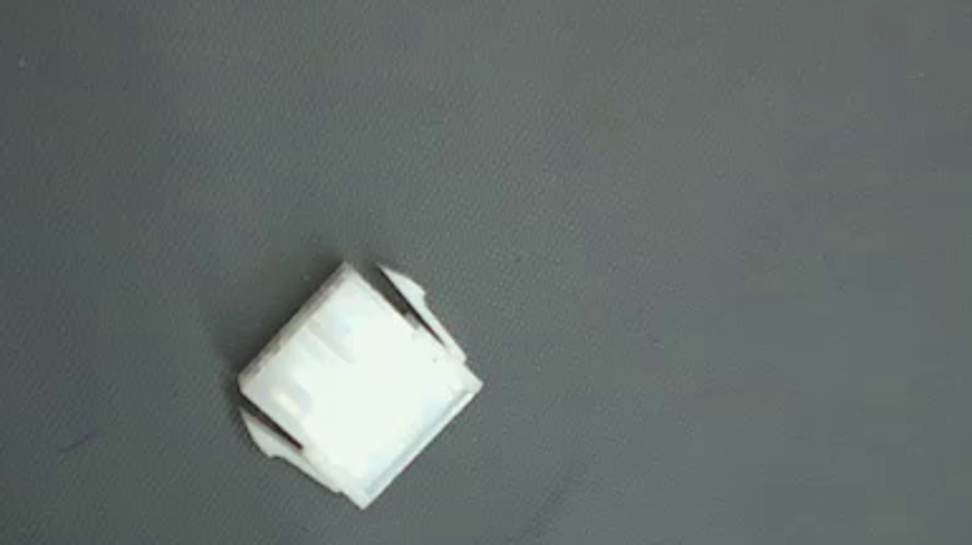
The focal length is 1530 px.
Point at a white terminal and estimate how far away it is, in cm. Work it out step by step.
Location: (359, 382)
Edge pixels: (286, 459), (428, 309)
Span in the image = √((428 − 286)² + (459 − 309)²) = 207 px
Actual span ≈ 2.9 cm
Depth = focal length × actual span ÷ span in the image = 1530 × 2.9 ÷ 207 = 21.4 cm
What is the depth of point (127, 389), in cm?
20.9
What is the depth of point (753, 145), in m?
0.206
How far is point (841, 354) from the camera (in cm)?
21.6
